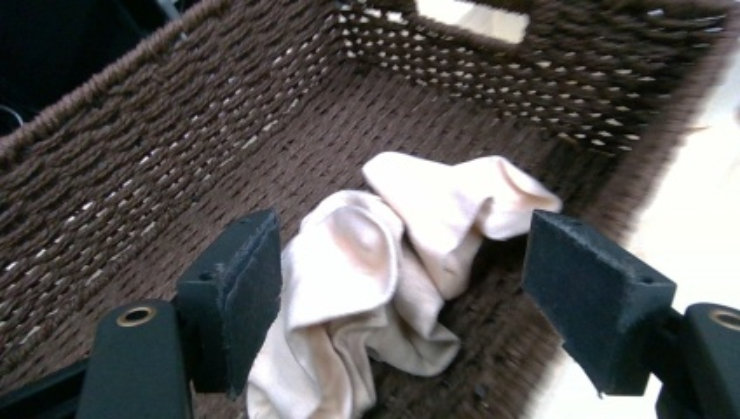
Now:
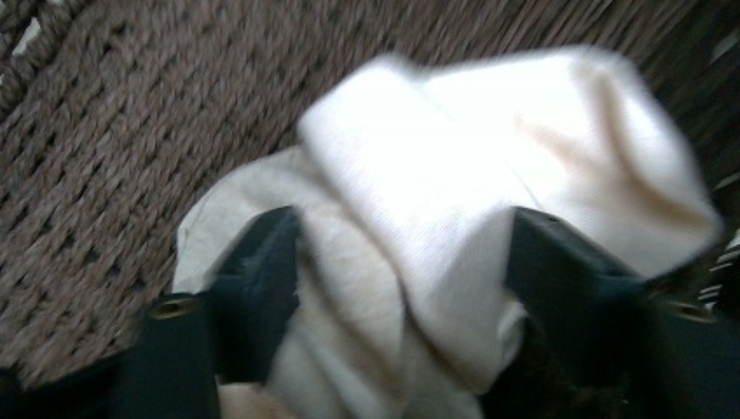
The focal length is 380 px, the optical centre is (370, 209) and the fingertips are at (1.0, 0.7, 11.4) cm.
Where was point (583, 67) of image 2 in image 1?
[493, 159]
